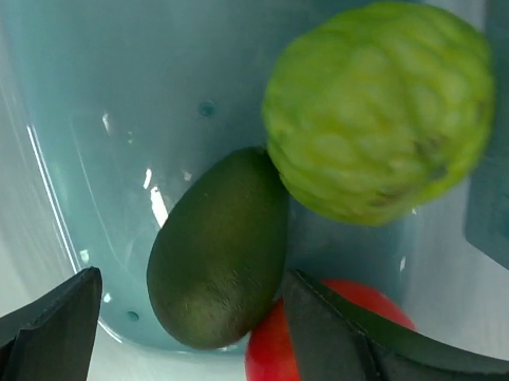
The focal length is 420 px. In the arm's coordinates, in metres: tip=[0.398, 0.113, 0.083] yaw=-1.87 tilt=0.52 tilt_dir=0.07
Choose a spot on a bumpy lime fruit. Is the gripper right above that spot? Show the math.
Bumpy lime fruit: at (379, 108)
Where the gripper would land: (200, 254)
Offset right in the picture ≈ 0.056 m
Offset up in the picture ≈ 0.060 m
Picture right, in the arm's axes = (cos(yaw), sin(yaw)) = (cos(-1.87), sin(-1.87)) = (-0.295, -0.956)
Picture up, in the arm's axes = (-sin(yaw), cos(yaw)) = (0.956, -0.295)
Move = offset right × picture right + offset up × picture up = 0.056 × (-0.295, -0.956) + 0.060 × (0.956, -0.295) = (0.041, -0.071) m
Target = tip + move = (0.398, 0.113) + (0.041, -0.071) = (0.439, 0.042) m
Length of the move = √(0.041² + (-0.071)²) = 0.082 m
Lined up (within 0.02 m)? 0.082 ≥ 0.02, so no
